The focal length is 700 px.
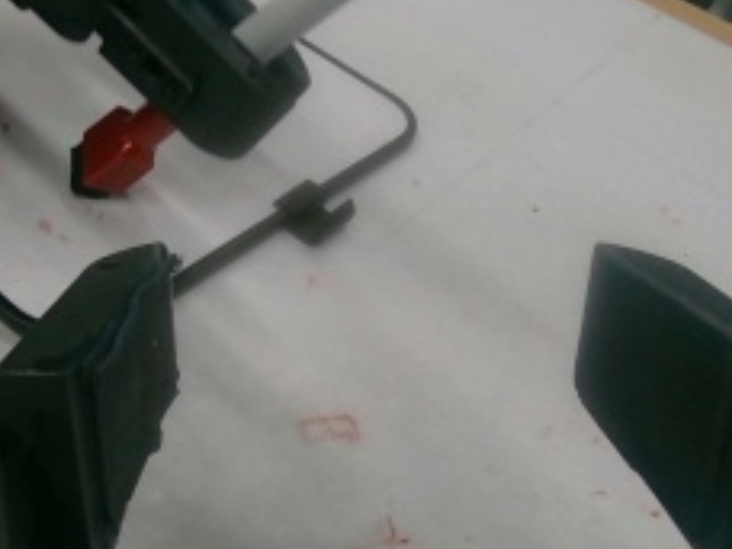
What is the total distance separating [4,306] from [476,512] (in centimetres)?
11.8

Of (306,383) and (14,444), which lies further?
(306,383)

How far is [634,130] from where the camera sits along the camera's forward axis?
0.301m

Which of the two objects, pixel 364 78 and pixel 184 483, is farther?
pixel 364 78

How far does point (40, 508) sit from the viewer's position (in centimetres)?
6.7

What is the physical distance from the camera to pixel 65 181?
19.0 cm

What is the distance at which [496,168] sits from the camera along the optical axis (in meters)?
0.255

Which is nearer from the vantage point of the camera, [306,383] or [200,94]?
[200,94]

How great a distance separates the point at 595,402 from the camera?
0.100 meters

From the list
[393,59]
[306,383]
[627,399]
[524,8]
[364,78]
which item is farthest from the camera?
[524,8]

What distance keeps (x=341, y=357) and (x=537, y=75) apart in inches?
7.52

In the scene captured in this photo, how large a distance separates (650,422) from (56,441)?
6.9cm

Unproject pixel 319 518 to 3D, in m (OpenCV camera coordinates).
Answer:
(-0.010, 0.052, 0.149)

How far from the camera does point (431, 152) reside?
25.1 centimetres

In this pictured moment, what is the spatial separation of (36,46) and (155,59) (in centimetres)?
11.3

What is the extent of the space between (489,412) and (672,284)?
0.323 feet

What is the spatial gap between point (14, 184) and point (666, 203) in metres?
0.225

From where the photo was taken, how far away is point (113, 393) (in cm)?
7.1

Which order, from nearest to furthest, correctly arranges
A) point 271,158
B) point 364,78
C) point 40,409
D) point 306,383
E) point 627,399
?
point 40,409 < point 627,399 < point 306,383 < point 271,158 < point 364,78

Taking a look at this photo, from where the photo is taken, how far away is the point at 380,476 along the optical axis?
0.522 feet

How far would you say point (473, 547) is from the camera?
154 millimetres

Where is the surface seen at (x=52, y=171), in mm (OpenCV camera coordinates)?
(-88, -29, 191)

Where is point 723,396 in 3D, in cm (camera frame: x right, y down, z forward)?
(3.8, 1.3, 7.6)
